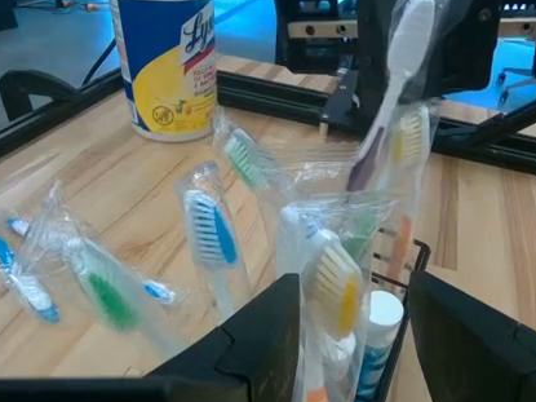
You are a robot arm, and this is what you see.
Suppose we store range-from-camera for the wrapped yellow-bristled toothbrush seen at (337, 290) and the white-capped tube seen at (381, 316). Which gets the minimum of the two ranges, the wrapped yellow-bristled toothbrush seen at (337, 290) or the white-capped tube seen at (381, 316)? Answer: The wrapped yellow-bristled toothbrush
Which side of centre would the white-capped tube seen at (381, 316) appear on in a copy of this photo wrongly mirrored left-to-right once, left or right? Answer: Left
